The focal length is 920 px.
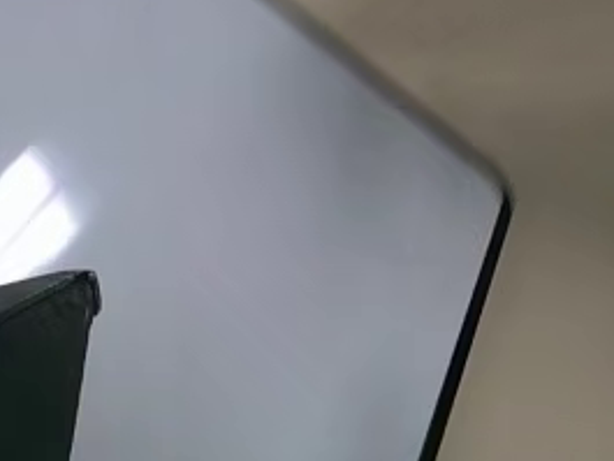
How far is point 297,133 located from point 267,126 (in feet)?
0.03

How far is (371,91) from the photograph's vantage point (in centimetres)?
29.6

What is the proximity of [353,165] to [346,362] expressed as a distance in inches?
2.62

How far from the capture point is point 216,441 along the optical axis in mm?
202

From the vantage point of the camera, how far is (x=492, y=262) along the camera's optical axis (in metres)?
0.28

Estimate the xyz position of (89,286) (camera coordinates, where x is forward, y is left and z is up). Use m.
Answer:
(0.106, 0.025, -0.006)

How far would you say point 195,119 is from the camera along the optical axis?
0.821 ft

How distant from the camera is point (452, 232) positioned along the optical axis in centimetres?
28.0

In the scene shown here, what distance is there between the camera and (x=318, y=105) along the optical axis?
27.9 cm

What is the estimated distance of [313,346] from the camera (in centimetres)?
23.0

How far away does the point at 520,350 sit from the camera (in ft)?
0.88

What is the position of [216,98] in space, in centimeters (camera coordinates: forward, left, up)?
(25.8, 2.5, 3.7)

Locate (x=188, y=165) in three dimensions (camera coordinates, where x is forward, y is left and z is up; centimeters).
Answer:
(23.9, 3.1, 1.7)

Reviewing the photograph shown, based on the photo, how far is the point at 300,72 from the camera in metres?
0.28
